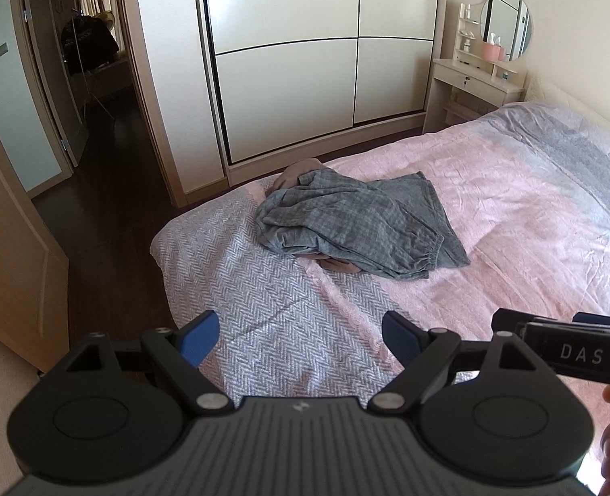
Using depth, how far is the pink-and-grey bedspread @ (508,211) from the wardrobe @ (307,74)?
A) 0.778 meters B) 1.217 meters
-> B)
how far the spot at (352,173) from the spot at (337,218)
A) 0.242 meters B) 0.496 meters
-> A)
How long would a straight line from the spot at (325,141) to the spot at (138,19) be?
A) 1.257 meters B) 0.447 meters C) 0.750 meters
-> A)
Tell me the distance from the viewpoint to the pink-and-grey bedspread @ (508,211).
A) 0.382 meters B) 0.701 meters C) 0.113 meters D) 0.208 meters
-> B)
